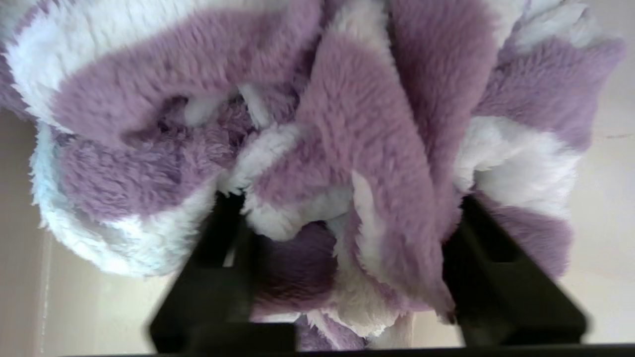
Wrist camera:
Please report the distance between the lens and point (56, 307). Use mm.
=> 136 millimetres
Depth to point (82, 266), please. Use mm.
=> 133 millimetres
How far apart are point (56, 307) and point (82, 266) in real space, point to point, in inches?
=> 0.9 inches
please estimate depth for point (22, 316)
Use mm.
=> 132 millimetres
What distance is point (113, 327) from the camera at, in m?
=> 0.141 metres
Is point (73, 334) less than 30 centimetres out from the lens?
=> Yes
